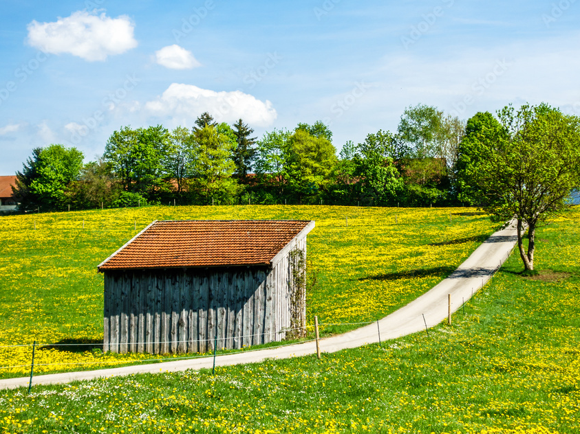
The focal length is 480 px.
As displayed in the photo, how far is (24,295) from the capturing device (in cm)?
3527

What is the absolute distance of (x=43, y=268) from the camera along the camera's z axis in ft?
144

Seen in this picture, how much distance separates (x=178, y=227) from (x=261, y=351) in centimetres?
895

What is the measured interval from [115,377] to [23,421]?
192 inches

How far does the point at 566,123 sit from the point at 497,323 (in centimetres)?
2109

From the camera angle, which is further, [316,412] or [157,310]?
[157,310]

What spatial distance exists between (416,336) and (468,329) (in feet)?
12.2

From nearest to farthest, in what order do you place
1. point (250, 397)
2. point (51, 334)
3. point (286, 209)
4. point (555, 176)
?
point (250, 397) → point (51, 334) → point (555, 176) → point (286, 209)

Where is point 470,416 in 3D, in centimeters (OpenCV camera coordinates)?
(516, 573, 1386)

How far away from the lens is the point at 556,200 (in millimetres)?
38419

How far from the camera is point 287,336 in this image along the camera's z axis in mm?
23922

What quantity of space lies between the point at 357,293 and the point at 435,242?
20390 mm

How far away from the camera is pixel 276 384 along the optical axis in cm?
1613

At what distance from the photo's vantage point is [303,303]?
25202mm

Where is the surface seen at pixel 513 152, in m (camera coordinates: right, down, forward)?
(17.59, -5.06, 38.14)

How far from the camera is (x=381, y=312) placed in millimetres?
30380

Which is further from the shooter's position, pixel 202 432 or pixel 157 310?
pixel 157 310

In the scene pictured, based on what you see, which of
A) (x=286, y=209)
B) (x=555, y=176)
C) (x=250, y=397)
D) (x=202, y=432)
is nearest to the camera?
(x=202, y=432)

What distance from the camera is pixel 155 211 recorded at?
78.8 meters

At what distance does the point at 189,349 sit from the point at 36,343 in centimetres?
871

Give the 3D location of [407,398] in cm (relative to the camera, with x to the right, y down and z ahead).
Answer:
(376, 582, 1543)

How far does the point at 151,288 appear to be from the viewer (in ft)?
73.4
